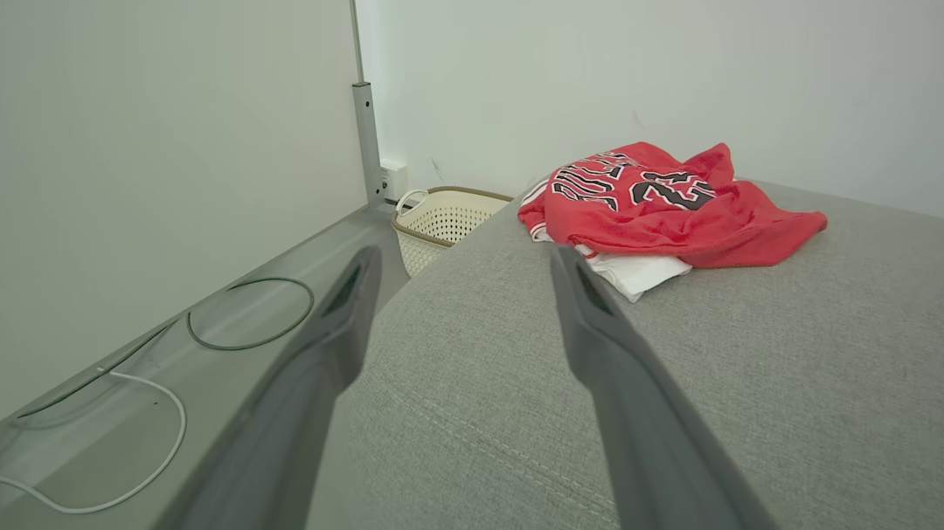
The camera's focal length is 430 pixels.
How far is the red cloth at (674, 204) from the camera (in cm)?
36.5
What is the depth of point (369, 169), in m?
1.021
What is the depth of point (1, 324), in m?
0.522
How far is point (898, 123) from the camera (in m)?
0.529
